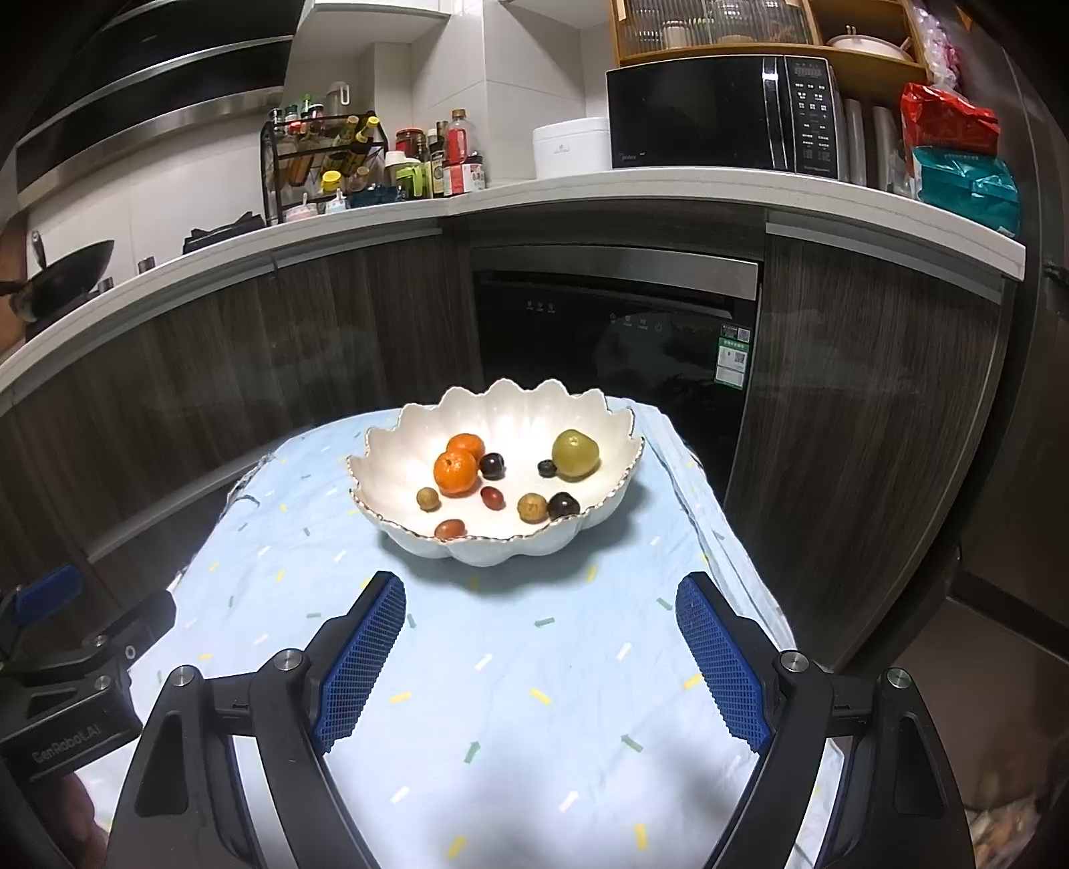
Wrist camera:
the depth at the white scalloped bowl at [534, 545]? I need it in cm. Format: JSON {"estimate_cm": 29.8}
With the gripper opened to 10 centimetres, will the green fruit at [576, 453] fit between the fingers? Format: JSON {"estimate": true}
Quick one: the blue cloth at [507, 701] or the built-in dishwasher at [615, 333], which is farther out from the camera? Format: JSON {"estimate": "built-in dishwasher"}
